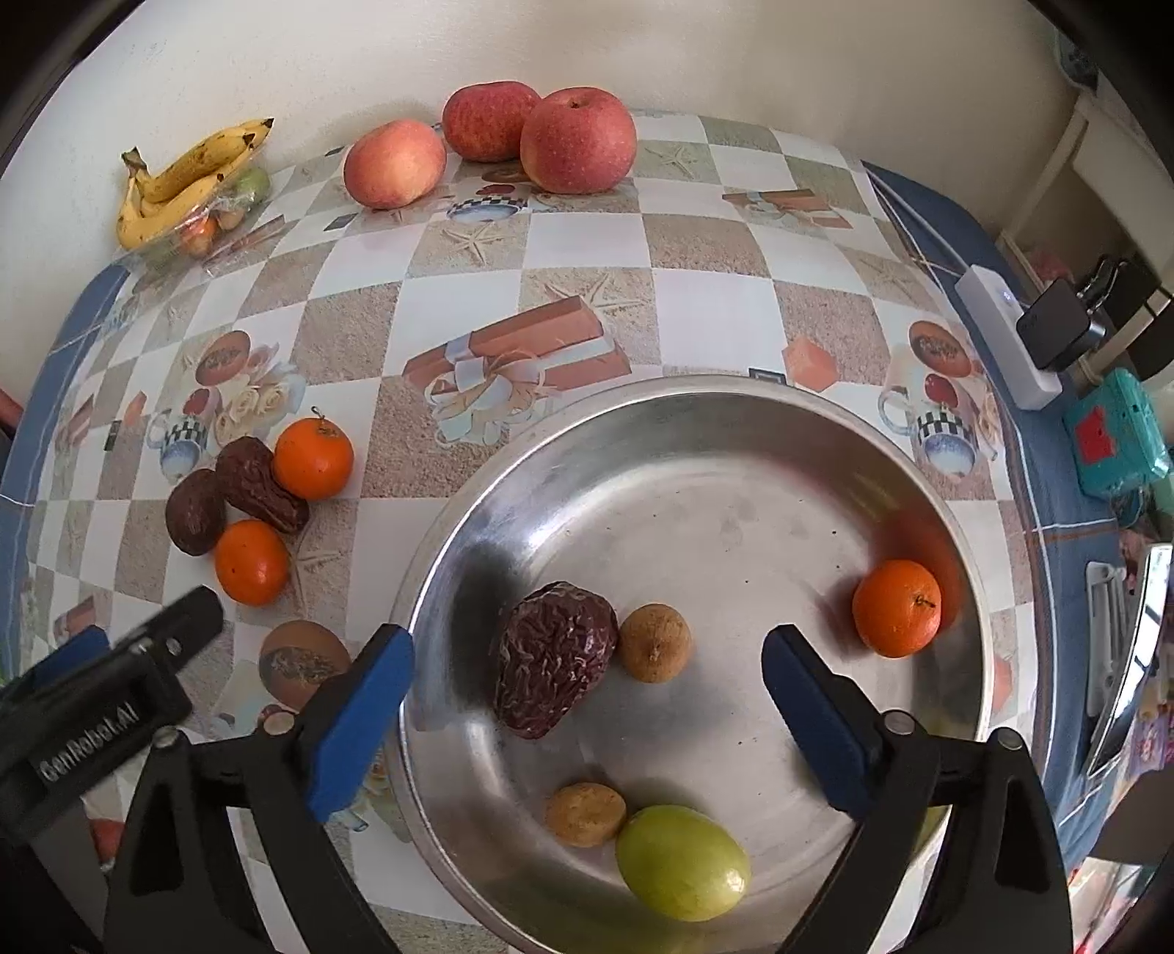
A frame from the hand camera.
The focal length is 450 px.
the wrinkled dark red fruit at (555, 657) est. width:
3.3 cm
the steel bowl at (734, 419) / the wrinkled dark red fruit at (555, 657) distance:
10.4 cm
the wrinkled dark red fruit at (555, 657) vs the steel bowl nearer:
the wrinkled dark red fruit
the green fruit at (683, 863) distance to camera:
9.9 cm
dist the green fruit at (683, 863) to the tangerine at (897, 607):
11.1 cm
